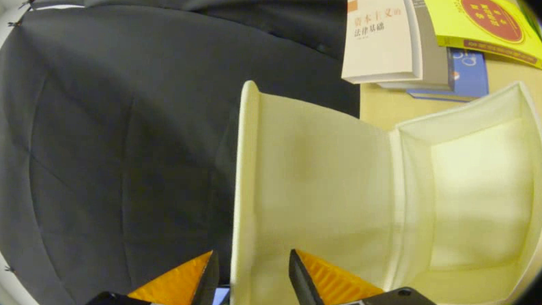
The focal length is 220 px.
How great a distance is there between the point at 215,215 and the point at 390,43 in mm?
784

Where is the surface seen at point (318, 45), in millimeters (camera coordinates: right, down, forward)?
(182, -456, 713)

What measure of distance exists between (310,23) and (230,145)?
0.556 metres

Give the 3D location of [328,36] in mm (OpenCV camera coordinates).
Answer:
(210, -469, 654)

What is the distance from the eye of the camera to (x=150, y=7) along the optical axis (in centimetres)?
50.9

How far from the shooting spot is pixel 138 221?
0.639m

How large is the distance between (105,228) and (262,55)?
914 mm

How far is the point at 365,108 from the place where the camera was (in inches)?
20.07

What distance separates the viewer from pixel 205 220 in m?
0.739

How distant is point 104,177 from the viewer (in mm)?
578

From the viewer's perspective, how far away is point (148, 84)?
589 mm

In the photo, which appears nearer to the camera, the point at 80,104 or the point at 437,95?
the point at 437,95

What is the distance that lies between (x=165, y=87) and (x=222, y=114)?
21.3cm

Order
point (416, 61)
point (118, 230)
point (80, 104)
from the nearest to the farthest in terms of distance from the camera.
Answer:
1. point (416, 61)
2. point (80, 104)
3. point (118, 230)

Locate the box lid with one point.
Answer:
(305, 192)

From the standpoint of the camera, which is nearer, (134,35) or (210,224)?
(134,35)

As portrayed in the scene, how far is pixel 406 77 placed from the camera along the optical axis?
294mm

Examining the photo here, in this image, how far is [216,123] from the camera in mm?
692
